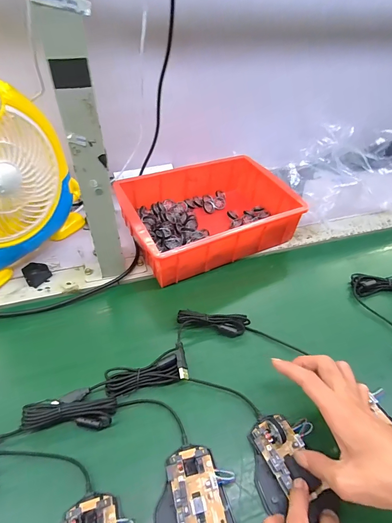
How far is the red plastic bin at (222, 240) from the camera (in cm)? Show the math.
Endpoints: (134, 240), (287, 184)
Actual size ≈ 30.0 cm
Size in pixels = √((287 - 134)² + (240 - 184)²) = 163 px
Focal length ≈ 300 px
Depth = focal length · actual size / size in pixels = 300 · 30.0 / 163 = 55.2 cm
